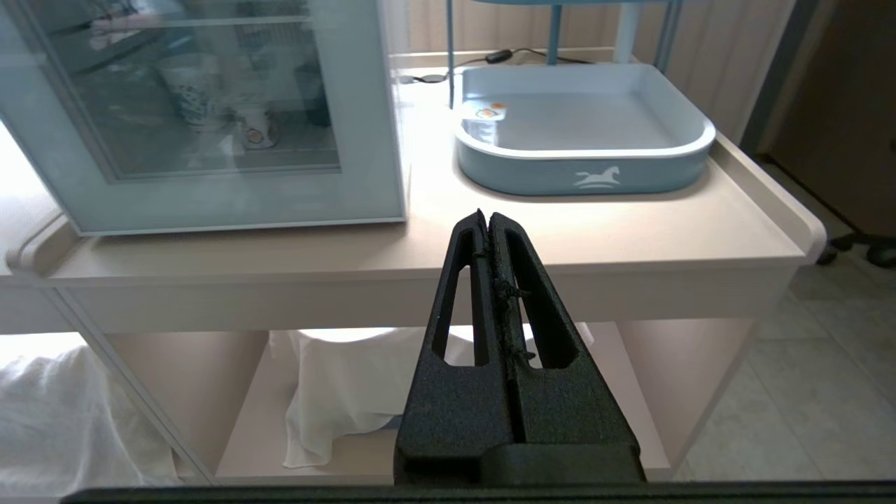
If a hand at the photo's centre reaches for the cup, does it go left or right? Left
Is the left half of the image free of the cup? No
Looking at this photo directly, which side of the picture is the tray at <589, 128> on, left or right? Right
